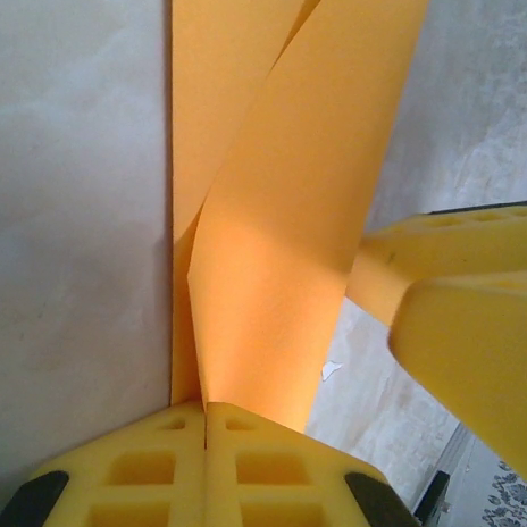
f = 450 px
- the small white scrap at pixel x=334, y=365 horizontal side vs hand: Right
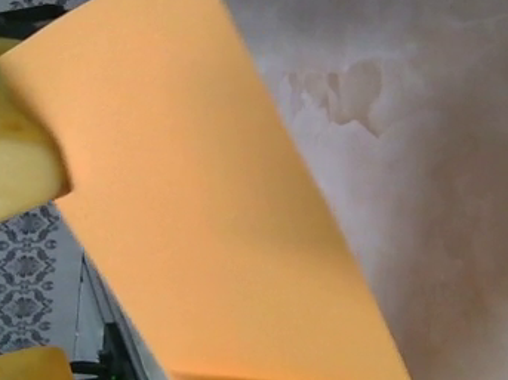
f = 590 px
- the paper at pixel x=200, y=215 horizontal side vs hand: Left
